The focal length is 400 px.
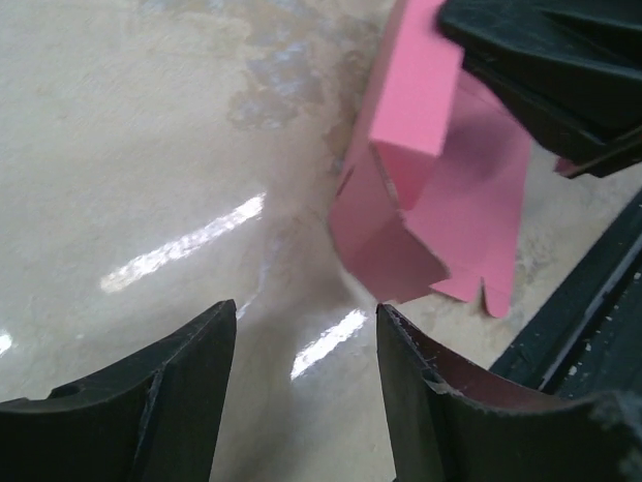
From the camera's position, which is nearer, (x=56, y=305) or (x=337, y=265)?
(x=56, y=305)

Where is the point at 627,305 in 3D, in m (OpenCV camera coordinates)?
(0.222, 0.047, 0.286)

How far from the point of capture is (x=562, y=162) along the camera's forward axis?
184mm

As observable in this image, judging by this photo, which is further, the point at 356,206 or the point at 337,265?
the point at 337,265

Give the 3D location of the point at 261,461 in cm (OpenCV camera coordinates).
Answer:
(-2.5, 9.0, 16.3)

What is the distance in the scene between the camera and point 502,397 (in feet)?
0.221

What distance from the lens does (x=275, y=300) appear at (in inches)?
7.20

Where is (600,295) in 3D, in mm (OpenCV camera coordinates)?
(199, 39, 281)

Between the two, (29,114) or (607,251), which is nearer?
(29,114)

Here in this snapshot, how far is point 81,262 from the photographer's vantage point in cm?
15.5

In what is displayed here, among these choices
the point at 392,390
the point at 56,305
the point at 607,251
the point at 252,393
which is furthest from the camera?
the point at 607,251

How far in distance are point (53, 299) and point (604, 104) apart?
210 mm

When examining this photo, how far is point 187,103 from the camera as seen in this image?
18.9 cm

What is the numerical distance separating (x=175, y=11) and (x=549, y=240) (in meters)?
0.266

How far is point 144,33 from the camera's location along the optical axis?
0.622ft

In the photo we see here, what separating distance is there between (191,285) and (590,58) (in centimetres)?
17.4

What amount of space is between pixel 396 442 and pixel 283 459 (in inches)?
3.08

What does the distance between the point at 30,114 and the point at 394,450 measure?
181mm

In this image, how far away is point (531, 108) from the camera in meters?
0.153

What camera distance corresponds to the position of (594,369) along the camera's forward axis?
0.254 m

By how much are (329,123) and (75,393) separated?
0.182 metres

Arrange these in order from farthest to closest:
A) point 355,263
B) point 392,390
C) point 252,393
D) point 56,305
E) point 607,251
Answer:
point 607,251
point 355,263
point 252,393
point 56,305
point 392,390

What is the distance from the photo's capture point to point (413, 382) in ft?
0.293
